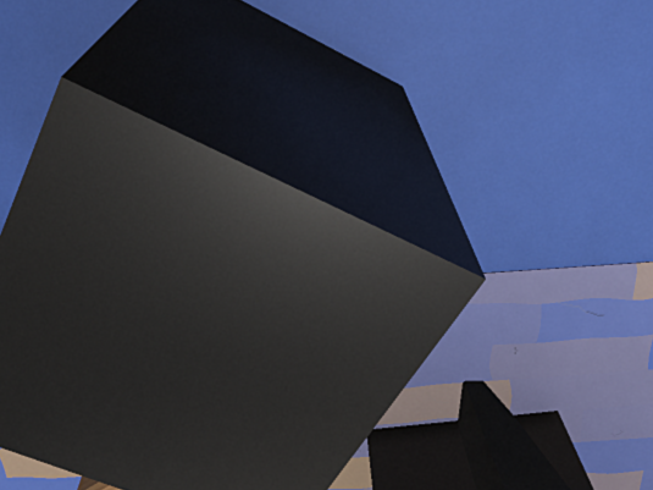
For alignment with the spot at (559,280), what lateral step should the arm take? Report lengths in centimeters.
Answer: right: 6.7
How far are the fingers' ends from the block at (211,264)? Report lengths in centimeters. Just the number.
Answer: 5.1
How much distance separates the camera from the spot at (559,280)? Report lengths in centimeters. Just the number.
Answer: 15.3
